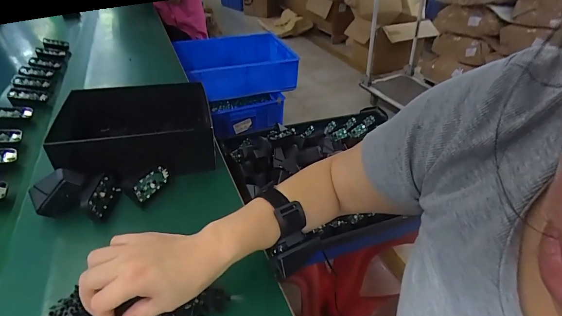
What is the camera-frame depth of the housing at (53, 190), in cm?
42.2
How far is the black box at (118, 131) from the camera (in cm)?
53.4
